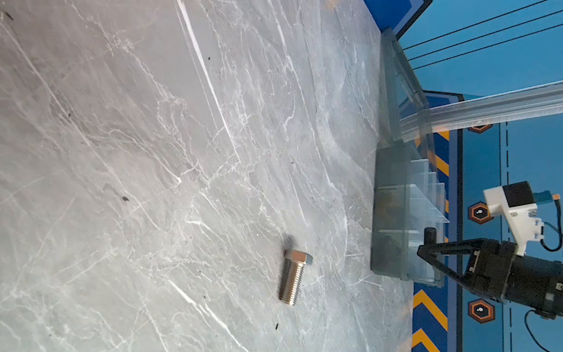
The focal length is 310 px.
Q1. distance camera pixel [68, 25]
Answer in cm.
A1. roughly 15.6 centimetres

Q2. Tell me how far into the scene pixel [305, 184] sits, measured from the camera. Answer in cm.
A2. roughly 36.6 centimetres

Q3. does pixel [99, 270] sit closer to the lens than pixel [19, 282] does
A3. no

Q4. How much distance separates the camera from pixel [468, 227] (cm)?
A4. roughly 80.3 centimetres

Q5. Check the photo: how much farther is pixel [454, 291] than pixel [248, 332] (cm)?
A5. roughly 51.3 centimetres

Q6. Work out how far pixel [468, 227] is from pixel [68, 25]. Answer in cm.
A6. roughly 85.2 centimetres

